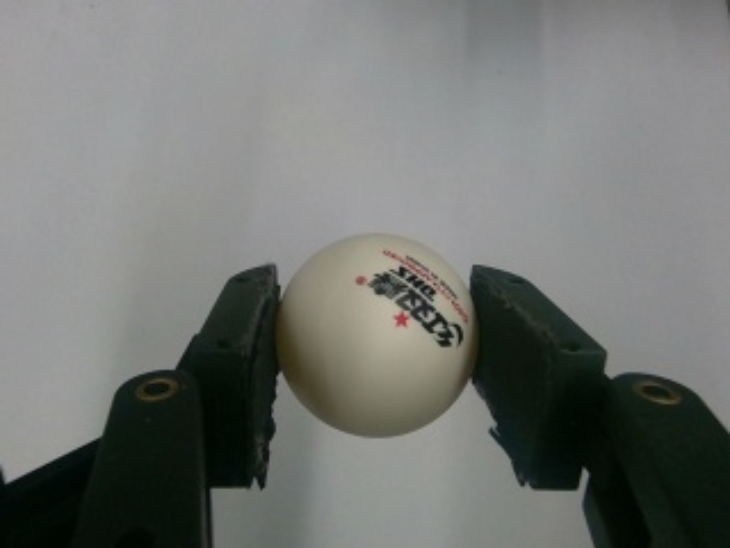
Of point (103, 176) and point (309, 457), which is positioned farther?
point (103, 176)

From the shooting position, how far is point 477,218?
0.26m

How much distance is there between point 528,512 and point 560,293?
100 millimetres

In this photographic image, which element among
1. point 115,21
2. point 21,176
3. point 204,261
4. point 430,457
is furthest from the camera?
point 115,21

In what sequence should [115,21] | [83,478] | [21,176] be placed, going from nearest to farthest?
[83,478] < [21,176] < [115,21]

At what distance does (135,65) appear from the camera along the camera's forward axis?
11.62 inches

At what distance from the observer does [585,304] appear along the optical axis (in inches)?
9.50

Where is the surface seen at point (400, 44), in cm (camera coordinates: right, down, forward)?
(2.0, -13.3, 28.9)

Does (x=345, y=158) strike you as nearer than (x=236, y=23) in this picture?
Yes

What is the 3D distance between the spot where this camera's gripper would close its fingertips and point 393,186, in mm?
160

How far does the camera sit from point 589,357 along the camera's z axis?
0.07 metres

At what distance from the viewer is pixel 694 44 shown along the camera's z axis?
0.913ft

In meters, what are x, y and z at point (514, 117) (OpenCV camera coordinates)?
(0.080, -0.084, 0.272)

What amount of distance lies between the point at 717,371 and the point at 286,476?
19.9 centimetres

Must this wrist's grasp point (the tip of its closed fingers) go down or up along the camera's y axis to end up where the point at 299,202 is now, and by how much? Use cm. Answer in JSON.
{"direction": "up", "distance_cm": 4.6}

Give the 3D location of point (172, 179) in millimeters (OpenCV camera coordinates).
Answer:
(-108, -53, 271)

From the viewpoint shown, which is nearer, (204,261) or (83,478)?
(83,478)

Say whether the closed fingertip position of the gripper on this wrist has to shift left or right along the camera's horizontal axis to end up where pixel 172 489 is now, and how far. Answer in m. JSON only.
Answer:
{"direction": "left", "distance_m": 0.022}

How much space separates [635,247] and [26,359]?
0.31 meters

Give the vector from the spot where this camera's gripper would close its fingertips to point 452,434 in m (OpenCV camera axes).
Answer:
(0.038, 0.065, 0.113)

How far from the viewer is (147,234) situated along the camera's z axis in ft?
0.86

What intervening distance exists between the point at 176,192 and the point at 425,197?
5.36 inches

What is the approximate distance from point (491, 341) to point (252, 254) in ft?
0.62

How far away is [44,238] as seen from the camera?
0.868 feet

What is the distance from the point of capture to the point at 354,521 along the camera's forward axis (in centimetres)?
21.8

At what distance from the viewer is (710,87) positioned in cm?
27.1
